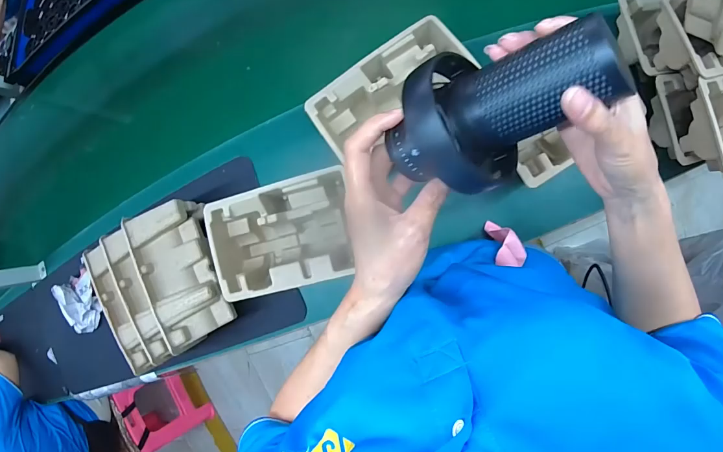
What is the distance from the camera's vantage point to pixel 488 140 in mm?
235

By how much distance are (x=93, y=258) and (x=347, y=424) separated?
1.876 feet

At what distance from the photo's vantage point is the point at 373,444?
0.200 metres

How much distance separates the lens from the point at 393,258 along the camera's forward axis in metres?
0.288

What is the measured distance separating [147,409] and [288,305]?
1596 mm

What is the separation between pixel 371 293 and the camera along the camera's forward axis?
0.300 meters

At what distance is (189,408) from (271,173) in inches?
49.03

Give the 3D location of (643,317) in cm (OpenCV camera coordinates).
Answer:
(23.2, 8.1, 26.6)

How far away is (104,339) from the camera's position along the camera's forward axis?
756mm

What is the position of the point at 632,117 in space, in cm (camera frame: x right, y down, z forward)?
(16.7, -7.0, 20.1)

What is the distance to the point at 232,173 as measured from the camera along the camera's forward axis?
666 mm

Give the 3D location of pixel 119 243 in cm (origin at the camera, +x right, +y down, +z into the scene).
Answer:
(-39.9, 3.0, 56.0)

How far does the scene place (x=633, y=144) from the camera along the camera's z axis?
19.4 centimetres

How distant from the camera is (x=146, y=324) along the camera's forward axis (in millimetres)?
560

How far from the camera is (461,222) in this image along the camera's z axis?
60.6 centimetres

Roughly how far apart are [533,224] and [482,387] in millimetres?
479
